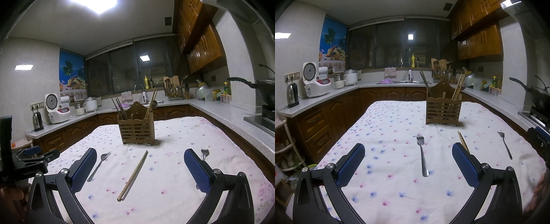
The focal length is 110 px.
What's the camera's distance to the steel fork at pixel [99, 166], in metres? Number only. 0.321
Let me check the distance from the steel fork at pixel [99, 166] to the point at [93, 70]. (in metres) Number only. 2.642
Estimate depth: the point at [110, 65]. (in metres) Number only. 2.200
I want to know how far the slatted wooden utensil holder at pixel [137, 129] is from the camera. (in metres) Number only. 0.449
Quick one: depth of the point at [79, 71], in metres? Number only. 2.073
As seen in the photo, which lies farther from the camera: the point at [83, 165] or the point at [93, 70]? point at [93, 70]
